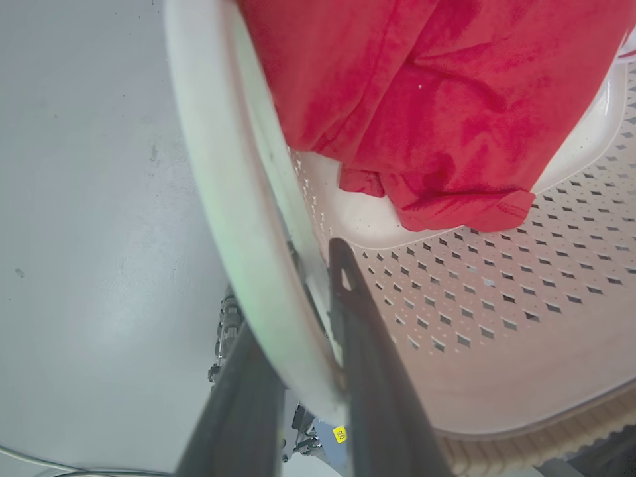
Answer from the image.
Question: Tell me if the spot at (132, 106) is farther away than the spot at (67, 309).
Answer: No

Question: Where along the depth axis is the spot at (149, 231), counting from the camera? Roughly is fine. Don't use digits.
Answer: Four hundred thirty-nine millimetres

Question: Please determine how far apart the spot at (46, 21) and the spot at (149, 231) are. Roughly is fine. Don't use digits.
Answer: Two hundred sixty-two millimetres

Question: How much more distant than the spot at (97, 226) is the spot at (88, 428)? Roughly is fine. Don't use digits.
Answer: Ninety-two millimetres

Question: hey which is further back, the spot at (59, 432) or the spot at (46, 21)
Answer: The spot at (59, 432)

